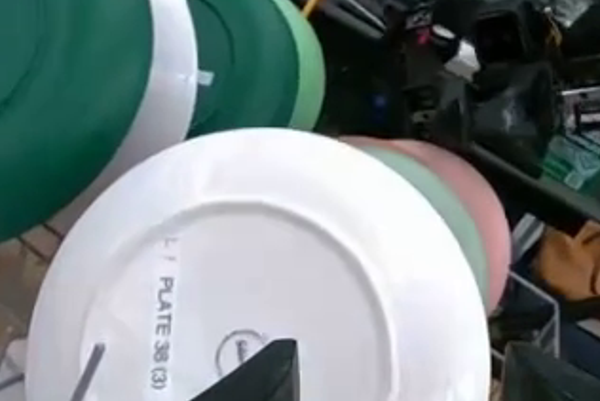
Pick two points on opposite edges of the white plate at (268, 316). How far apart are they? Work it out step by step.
True size ≈ 21.0 cm
Opposite edges: (32, 325), (488, 391)
Size in pixels = sqrt((488 - 32)^2 + (391 - 325)^2) = 461 px
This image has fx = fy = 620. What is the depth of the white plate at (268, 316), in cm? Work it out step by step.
Distance from the camera = focal length * true size / size in pixels = 620 * 21.0 / 461 = 28.2 cm
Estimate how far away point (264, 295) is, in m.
0.265
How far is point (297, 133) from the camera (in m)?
0.280
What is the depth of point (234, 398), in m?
0.080
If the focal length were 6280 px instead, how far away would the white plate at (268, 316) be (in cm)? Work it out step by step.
Distance from the camera = focal length * true size / size in pixels = 6280 * 21.0 / 461 = 286.1 cm
